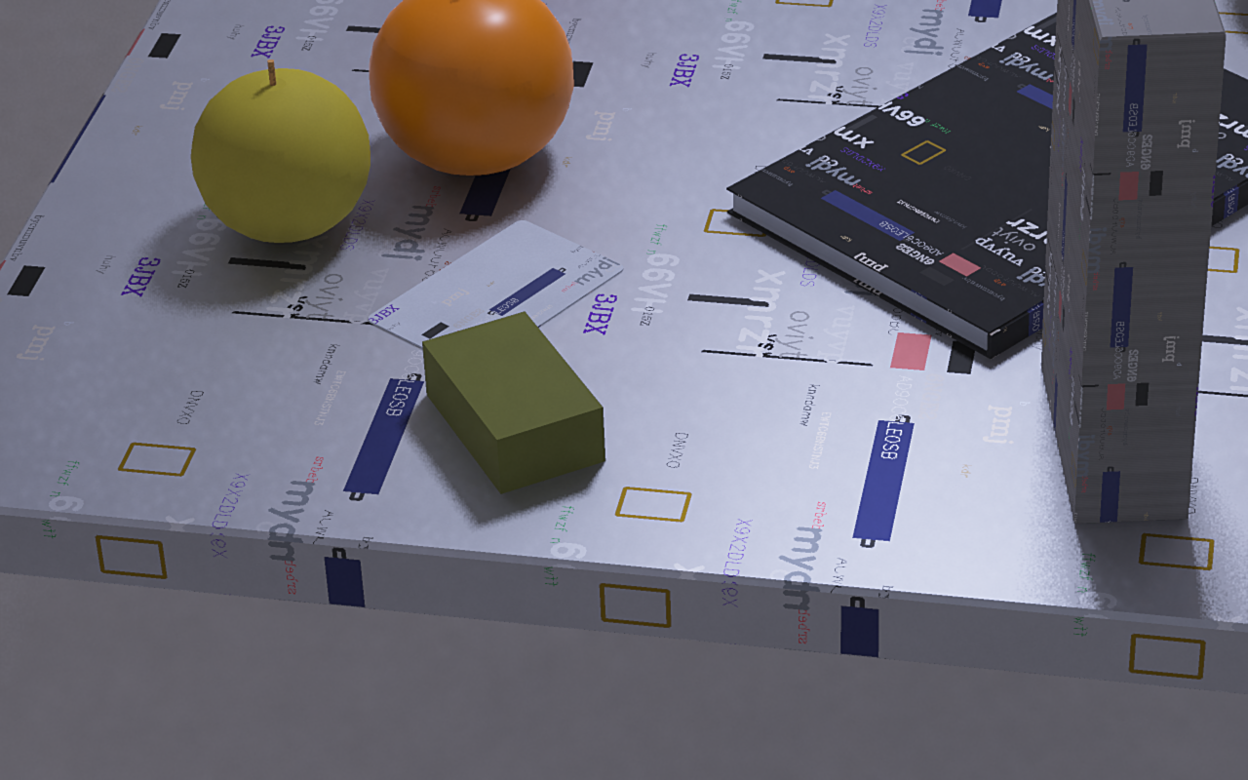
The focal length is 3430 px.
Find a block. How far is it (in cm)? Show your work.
Position in the image: (514, 402)
Opposite edges: (461, 440), (566, 362)
Apparent span = √((566 - 461)² + (440 - 362)²) = 131 px
Actual span ≈ 4.6 cm
Depth = focal length × actual span / apparent span = 3430 × 4.6 / 131 = 120.4 cm
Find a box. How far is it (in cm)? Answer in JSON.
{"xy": [1129, 249], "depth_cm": 109.4}
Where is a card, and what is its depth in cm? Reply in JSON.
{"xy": [498, 285], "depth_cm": 128.7}
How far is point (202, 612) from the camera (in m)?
2.301
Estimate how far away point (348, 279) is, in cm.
129.6
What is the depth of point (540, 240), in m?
1.311
